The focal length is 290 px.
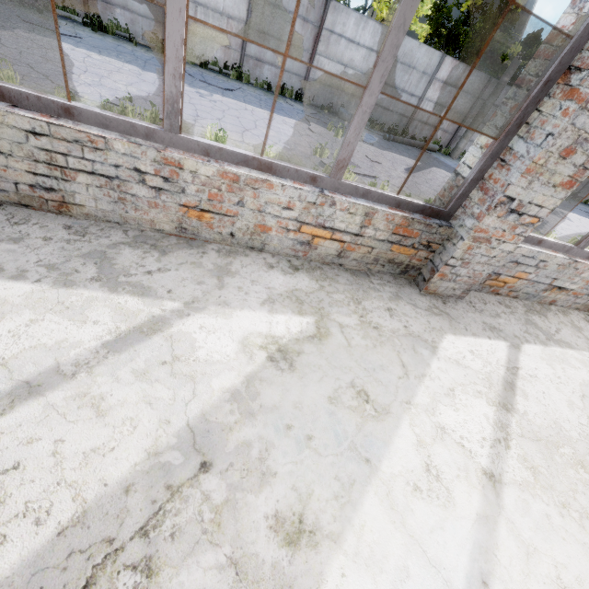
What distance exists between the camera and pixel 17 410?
4.47 ft

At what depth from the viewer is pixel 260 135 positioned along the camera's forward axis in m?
8.89

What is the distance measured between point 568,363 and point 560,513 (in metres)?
1.89

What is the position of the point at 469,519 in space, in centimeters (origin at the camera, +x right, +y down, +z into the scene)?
(99, 127, 167)

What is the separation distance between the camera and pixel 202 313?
2.08 meters

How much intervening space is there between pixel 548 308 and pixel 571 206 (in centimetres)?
2035

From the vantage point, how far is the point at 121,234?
93.7 inches

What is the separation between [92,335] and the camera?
1.72 metres

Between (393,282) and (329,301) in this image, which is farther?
(393,282)

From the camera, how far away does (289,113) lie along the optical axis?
1191 centimetres

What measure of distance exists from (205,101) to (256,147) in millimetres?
3207

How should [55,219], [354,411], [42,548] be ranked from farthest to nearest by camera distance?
[55,219], [354,411], [42,548]

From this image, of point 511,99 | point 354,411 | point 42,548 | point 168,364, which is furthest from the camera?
point 511,99

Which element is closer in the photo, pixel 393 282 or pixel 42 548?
pixel 42 548

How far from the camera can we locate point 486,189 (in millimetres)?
2596

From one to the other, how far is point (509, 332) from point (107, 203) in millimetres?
4057

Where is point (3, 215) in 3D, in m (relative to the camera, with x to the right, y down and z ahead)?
(-2.10, -0.57, 2.13)

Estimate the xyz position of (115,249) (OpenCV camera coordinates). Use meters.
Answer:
(-1.36, -0.34, 2.24)

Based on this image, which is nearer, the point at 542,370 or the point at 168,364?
the point at 168,364

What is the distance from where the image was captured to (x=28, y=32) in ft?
28.8

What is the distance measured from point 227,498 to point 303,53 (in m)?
16.9

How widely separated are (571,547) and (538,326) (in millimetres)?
2448

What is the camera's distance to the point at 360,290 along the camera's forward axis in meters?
2.88
